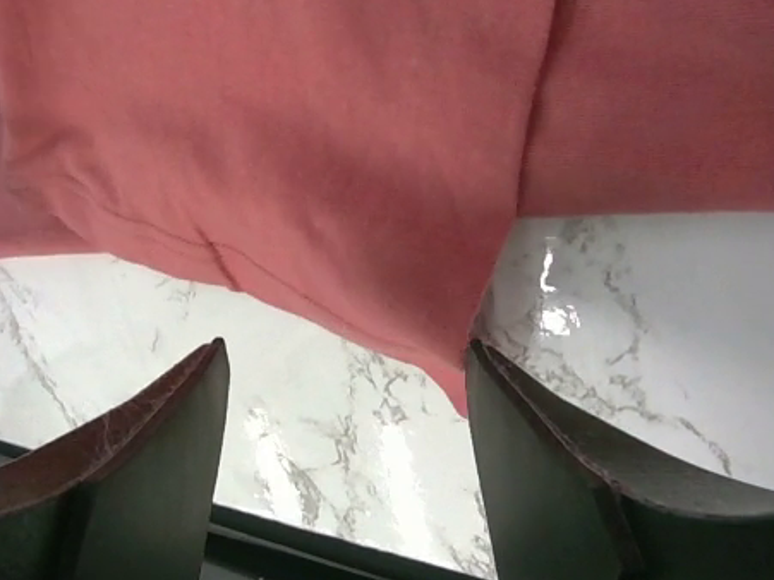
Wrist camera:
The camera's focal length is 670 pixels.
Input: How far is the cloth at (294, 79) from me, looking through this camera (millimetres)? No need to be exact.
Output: 173 millimetres
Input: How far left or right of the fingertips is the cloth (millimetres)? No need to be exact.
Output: 13 millimetres to the left
